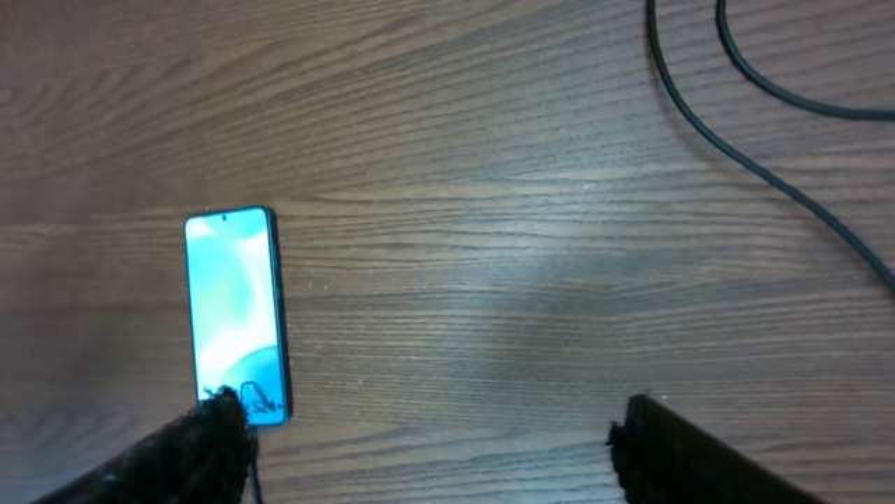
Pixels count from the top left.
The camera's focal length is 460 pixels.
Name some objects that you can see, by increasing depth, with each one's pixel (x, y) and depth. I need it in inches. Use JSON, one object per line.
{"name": "black cable", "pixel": [736, 58], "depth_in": 10.5}
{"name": "smartphone", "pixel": [235, 300], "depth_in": 13.0}

